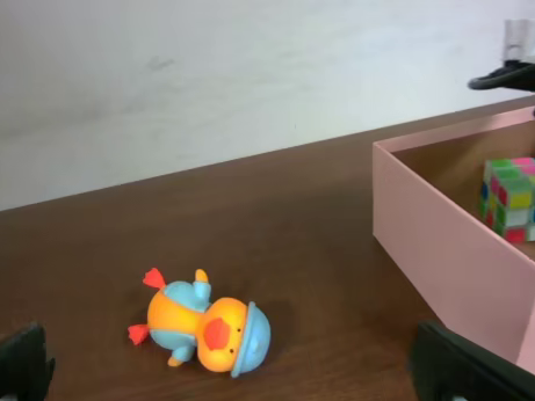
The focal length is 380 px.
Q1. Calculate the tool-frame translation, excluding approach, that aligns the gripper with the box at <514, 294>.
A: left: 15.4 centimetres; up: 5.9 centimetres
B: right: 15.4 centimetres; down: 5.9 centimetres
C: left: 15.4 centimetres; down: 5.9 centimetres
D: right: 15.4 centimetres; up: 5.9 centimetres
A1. B

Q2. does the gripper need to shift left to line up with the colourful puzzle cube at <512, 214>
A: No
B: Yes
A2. A

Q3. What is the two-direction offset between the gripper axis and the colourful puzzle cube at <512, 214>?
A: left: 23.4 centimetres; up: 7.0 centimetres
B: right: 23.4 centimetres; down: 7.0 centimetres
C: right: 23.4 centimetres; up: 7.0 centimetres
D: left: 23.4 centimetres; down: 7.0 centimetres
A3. B

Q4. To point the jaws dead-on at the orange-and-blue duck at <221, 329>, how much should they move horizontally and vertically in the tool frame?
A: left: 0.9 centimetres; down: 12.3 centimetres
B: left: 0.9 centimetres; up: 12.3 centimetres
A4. A

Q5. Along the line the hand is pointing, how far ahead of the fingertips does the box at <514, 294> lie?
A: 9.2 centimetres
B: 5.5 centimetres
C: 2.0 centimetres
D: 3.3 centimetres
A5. A

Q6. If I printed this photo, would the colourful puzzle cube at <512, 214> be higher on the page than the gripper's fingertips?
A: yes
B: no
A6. A

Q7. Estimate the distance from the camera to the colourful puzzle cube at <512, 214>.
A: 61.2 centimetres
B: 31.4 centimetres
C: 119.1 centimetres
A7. B

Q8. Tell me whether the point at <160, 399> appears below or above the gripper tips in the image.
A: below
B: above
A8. A

